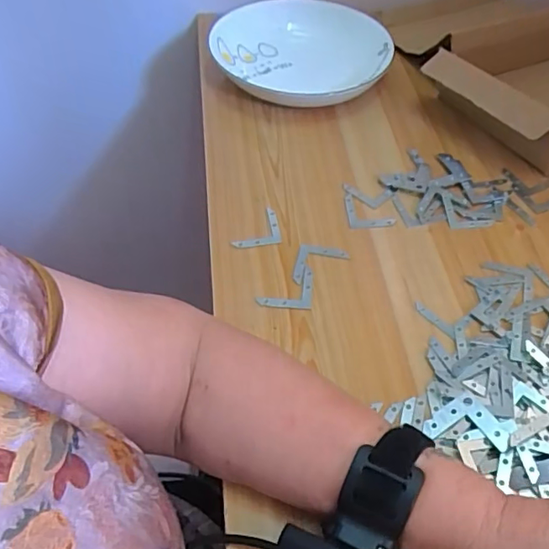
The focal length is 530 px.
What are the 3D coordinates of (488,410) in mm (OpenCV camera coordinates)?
(144, 92, 341)

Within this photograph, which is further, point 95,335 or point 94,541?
point 95,335

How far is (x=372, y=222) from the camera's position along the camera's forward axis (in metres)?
0.480

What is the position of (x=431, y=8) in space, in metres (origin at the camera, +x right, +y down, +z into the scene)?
(0.236, -0.394, 0.799)

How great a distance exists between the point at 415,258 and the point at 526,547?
10.38 inches

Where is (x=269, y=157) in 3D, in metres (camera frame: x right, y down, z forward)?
(-0.002, -0.114, 0.539)

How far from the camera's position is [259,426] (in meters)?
0.283

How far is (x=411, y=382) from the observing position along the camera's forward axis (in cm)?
36.2

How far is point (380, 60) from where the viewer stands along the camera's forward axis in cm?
65.0

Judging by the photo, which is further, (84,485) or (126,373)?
(126,373)

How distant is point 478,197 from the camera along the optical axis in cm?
49.6

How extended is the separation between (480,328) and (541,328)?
0.162 feet

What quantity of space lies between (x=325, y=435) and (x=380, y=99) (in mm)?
440

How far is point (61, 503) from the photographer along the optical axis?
185mm

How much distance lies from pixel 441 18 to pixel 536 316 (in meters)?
0.553

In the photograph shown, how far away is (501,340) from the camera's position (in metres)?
0.385

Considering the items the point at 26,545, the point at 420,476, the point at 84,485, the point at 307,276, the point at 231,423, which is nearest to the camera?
the point at 26,545

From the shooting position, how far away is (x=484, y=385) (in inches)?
14.13

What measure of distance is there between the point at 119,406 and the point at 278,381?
0.081 metres

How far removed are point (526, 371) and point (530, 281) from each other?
0.311ft

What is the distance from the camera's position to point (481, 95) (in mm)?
507

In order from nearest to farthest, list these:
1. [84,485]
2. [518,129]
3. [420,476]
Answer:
[84,485]
[420,476]
[518,129]
